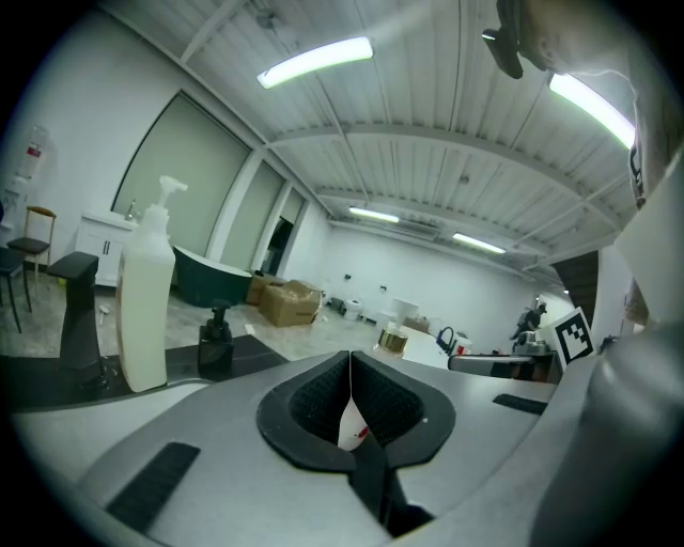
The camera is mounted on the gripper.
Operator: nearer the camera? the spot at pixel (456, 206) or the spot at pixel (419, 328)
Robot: spot at pixel (456, 206)
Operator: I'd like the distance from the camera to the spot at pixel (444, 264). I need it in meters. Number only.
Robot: 4.09
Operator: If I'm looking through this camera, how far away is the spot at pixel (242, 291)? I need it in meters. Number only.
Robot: 2.29
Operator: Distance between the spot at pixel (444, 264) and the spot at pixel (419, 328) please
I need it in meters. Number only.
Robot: 1.93
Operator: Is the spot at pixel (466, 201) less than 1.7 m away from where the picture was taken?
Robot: no
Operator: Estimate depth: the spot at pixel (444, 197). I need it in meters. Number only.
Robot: 2.53
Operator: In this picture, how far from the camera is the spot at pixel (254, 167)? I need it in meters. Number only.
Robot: 2.37
